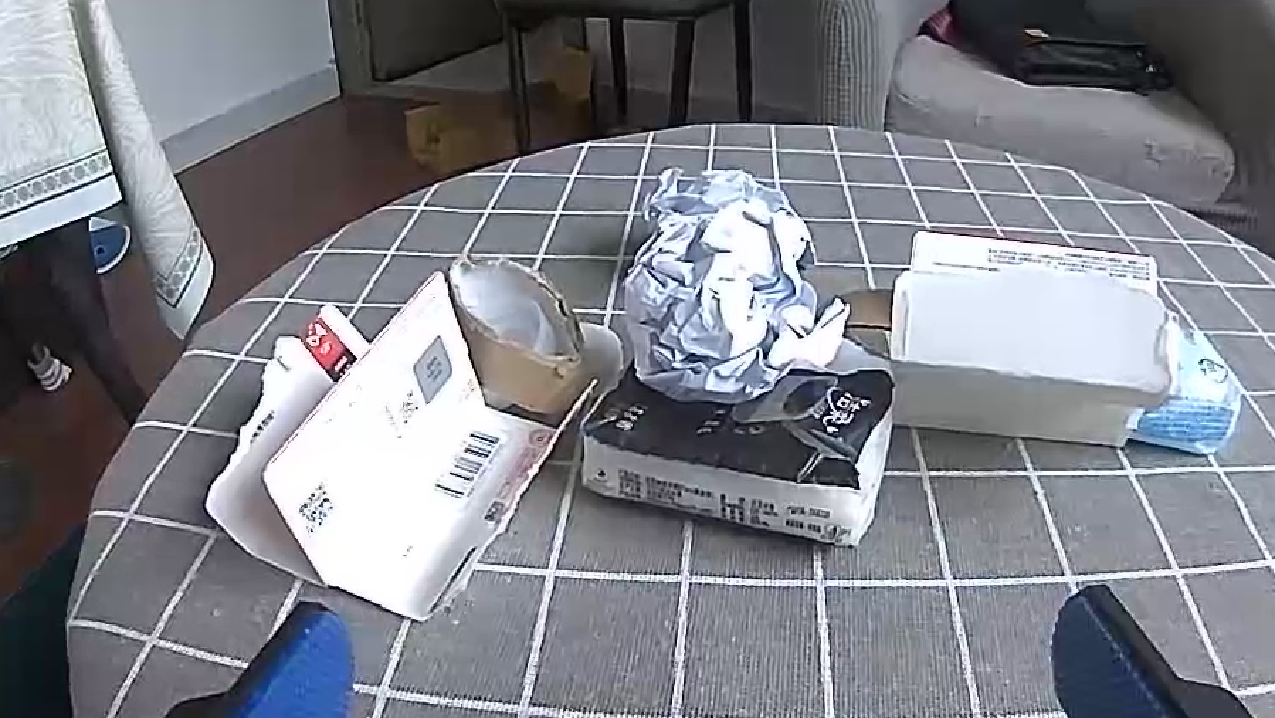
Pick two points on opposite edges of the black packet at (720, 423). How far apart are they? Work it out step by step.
Real size: about 7.4 cm
Edge pixels: (604, 399), (886, 459)
Apparent size = sqrt((886 - 604)^2 + (459 - 399)^2) = 288 px
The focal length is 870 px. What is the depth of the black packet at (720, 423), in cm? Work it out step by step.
Distance from the camera = focal length * real size / apparent size = 870 * 7.4 / 288 = 22.4 cm
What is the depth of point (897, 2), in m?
1.094
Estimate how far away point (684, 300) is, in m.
0.216
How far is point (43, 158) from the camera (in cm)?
56.1
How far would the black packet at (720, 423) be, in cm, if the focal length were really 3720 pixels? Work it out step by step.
Distance from the camera = focal length * real size / apparent size = 3720 * 7.4 / 288 = 95.6 cm
